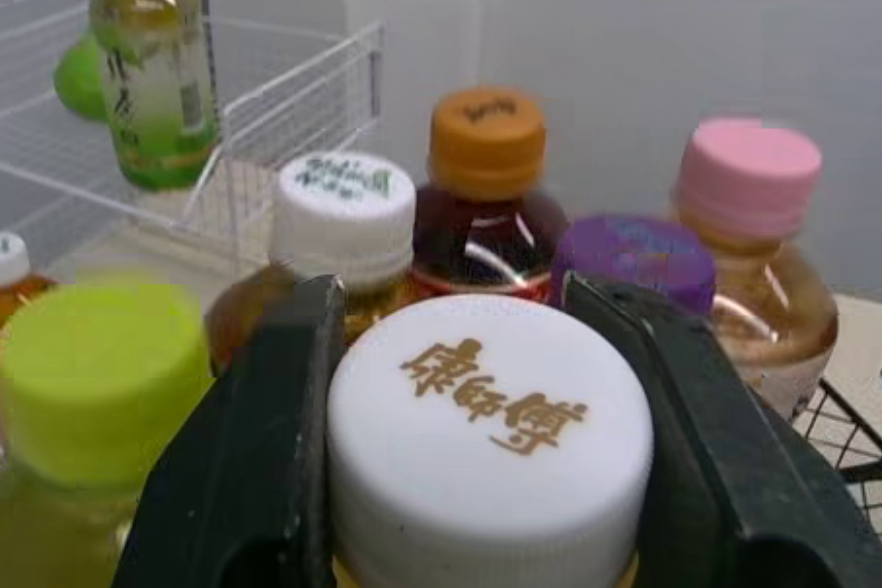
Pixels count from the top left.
To wedge a folded napkin into the gap between the small yellow bottle near column 489, row 425 and the green-capped bottle near column 143, row 8, which side of the small yellow bottle near column 489, row 425 should it go against, from the camera's view: right or left?
=> left
Sweeping your eyes across this photo in one direction, from which side, left or right, should you start so that the green-capped bottle near column 143, row 8 is seen before the small yellow bottle near column 489, row 425?
=> left
At the same distance, could all of the green-capped bottle near column 143, row 8 be captured in a frame sized to just contain the orange cap near column 489, row 133?
=> no
If pixels are streamed from the bottom row upward, does the small yellow bottle near column 489, row 425 arrive after the green-capped bottle near column 143, row 8?
=> no
If you could just squeeze the green-capped bottle near column 143, row 8 through an opening, would the orange cap near column 489, row 133 make it through that same opening?
=> yes
